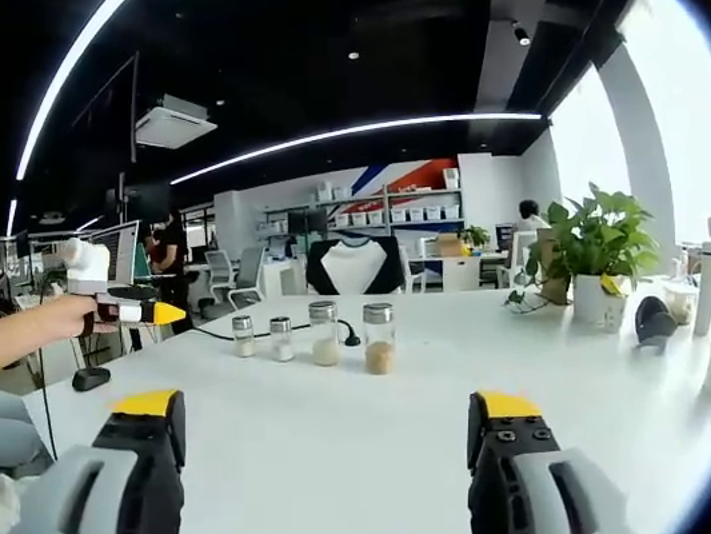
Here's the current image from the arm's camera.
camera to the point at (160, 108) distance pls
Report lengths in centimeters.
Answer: 196.8
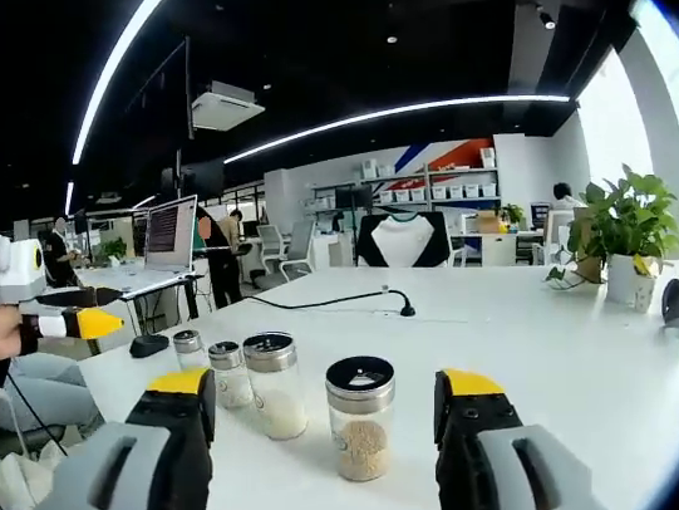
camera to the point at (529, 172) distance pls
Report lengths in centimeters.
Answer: 381.4
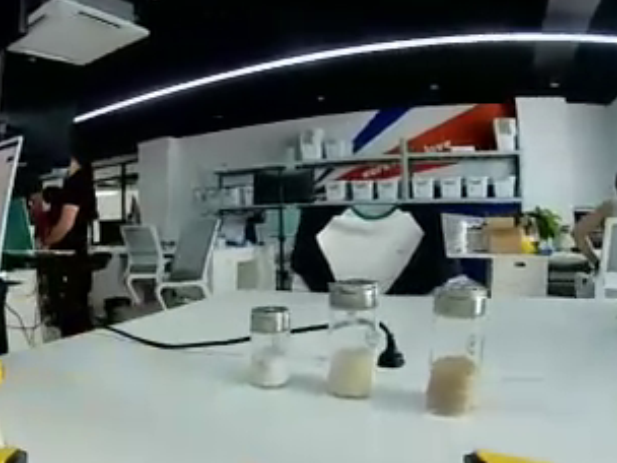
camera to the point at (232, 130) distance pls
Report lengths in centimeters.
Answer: 586.2
